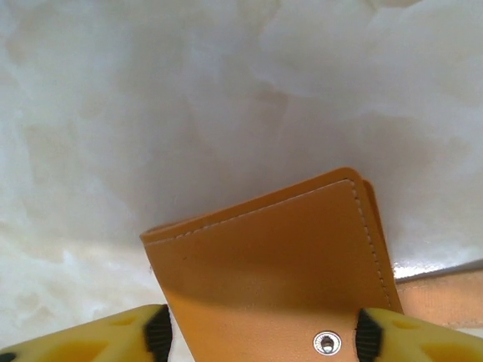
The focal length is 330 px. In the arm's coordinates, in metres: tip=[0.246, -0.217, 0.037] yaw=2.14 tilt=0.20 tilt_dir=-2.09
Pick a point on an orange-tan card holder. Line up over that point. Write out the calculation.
Orange-tan card holder: pixel (275, 267)
Going straight down, the gripper lands at: (266, 304)
Gap right in the image ≈ 0.003 m
Gap up in the image ≈ 0.014 m
Image right, in the arm's axes = (cos(yaw), sin(yaw)) = (cos(2.14), sin(2.14)) = (-0.539, 0.842)
Image up, in the arm's axes = (-sin(yaw), cos(yaw)) = (-0.842, -0.539)
Move = gap right × image right + gap up × image up = 0.003 × (-0.539, 0.842) + 0.014 × (-0.842, -0.539) = (-0.013, -0.005) m
New position = tip + move = (0.246, -0.217) + (-0.013, -0.005) = (0.233, -0.222) m
Distance to move = √((-0.013)² + (-0.005)²) = 0.014 m
Lined up already (within 0.02 m)? 0.014 < 0.02, so yes
